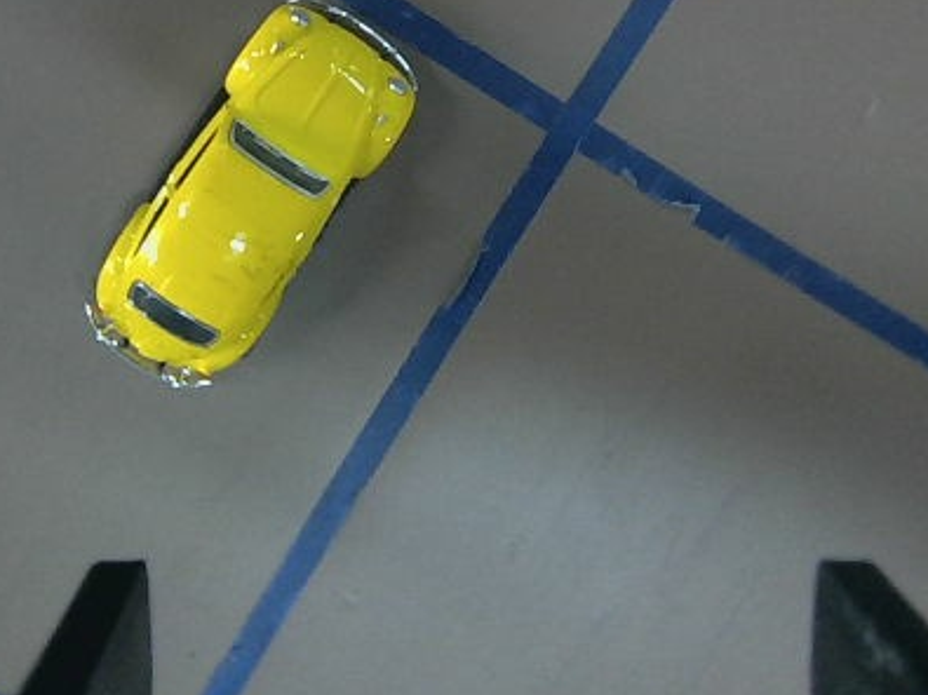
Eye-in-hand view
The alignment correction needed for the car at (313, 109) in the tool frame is 3.2 cm left and 6.7 cm up.
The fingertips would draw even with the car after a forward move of 12.1 cm.
